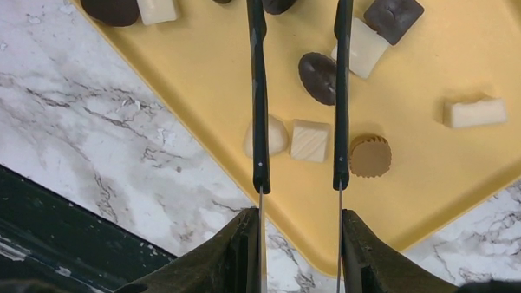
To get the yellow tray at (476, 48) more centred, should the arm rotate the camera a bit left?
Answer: no
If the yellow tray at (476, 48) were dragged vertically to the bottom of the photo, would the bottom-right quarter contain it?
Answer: yes
